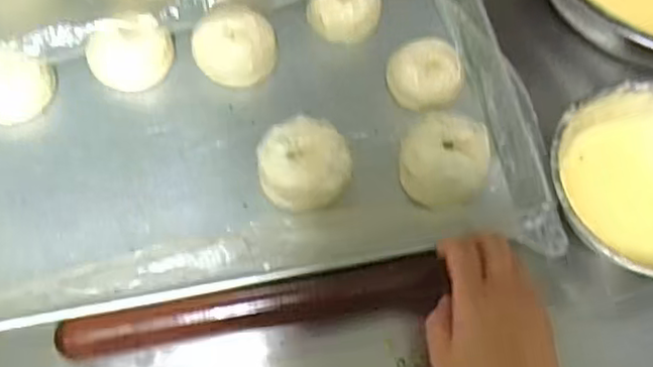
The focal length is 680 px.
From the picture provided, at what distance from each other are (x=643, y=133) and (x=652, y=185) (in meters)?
0.043

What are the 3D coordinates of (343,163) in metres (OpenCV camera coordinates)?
(0.014, -0.016, 0.542)

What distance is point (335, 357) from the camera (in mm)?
532

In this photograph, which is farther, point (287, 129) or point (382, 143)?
point (382, 143)

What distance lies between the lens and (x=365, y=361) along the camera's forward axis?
1.738ft

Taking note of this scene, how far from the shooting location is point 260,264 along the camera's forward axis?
1.766 feet

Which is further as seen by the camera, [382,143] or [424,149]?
[382,143]

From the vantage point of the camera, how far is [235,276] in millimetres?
535

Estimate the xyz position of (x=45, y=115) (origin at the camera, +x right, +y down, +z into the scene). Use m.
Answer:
(-0.247, -0.060, 0.607)

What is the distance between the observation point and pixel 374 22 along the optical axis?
0.630 m

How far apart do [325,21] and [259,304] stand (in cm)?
26.0

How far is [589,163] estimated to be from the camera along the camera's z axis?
0.561 metres

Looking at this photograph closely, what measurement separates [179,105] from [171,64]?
43 millimetres

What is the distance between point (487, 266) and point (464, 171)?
0.098 meters

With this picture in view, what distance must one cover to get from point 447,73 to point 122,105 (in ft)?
0.945

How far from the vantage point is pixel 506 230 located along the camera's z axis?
509 millimetres

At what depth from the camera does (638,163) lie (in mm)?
556

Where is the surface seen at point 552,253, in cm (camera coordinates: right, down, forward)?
(18.4, 5.7, 54.9)

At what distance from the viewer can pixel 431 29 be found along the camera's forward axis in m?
0.639

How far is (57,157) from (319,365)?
0.934 ft
